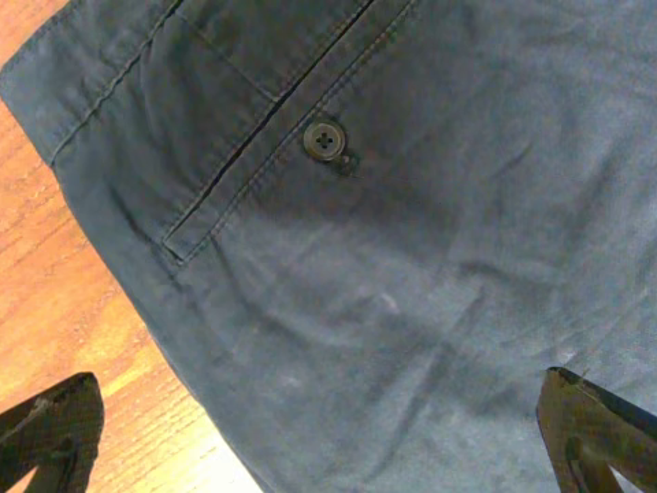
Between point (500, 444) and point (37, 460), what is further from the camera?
point (500, 444)

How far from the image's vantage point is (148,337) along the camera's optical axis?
0.614 feet

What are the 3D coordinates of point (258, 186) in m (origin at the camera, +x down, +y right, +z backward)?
(-0.022, -0.027, -0.167)

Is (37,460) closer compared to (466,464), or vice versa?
(37,460)

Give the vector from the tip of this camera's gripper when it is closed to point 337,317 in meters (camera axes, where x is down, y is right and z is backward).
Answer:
(-0.008, 0.006, -0.073)

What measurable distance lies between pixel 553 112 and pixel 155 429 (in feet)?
0.659

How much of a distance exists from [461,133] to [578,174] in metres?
0.042

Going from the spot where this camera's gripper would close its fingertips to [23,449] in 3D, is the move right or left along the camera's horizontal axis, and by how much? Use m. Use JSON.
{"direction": "left", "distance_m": 0.049}

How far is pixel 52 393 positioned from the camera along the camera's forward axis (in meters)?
0.082

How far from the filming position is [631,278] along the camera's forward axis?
6.13 inches

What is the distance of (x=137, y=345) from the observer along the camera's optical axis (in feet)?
0.615

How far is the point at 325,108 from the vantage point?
164mm

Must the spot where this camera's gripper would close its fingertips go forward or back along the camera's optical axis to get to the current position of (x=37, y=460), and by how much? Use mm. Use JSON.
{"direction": "back", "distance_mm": 18}

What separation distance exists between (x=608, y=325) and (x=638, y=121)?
0.071m

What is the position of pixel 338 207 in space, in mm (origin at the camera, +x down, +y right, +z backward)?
(-15, 4, -166)

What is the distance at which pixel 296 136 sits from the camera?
0.541 feet

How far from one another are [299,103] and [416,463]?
14.2cm

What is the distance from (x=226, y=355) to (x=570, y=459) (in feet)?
0.409

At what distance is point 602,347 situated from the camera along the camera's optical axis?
6.25 inches

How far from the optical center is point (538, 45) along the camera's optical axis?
157 millimetres

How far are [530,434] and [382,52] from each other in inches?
5.83

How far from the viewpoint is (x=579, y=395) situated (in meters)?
0.080

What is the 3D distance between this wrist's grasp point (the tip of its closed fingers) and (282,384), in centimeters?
8.0

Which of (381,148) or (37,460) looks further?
(381,148)

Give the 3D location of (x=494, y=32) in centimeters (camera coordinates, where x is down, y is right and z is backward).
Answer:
(-7.6, 5.9, -15.8)
